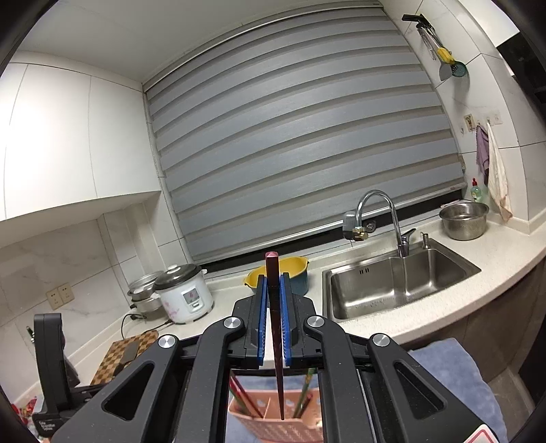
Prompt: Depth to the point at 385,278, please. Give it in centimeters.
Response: Approximately 87 cm

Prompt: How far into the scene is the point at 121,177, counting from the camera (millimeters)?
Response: Approximately 818 mm

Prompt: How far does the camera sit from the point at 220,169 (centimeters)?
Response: Approximately 106 cm

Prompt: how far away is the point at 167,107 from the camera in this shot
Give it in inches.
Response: Approximately 41 in

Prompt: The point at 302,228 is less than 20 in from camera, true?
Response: No

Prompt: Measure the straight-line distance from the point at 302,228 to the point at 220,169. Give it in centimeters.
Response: Approximately 53 cm

